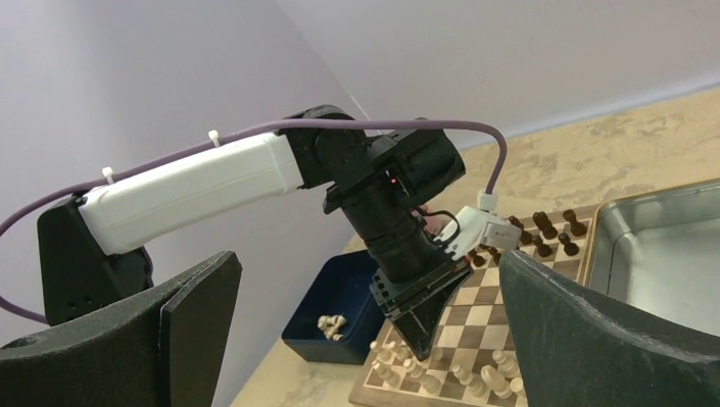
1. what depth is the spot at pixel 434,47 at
That's 82.2 centimetres.
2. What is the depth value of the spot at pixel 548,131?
That's 75.6 centimetres.
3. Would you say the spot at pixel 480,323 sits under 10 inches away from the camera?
No
